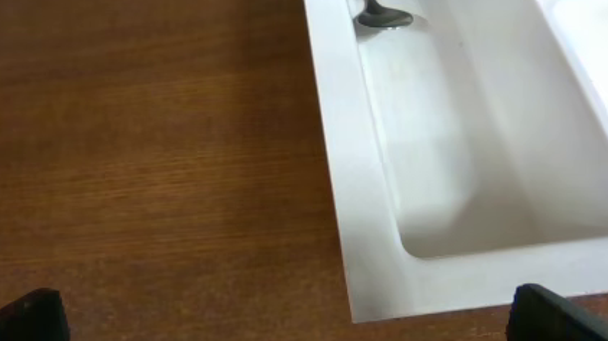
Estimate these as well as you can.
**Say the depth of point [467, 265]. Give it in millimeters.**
About 140 mm.

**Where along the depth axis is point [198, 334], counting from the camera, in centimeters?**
The camera is 18.6 cm from point [198, 334].

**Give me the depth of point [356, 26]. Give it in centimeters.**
About 24.8 cm.

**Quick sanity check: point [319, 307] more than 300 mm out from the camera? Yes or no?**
no

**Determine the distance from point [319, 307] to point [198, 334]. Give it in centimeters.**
It's about 4.9 cm.

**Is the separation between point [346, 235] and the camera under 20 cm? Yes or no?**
yes

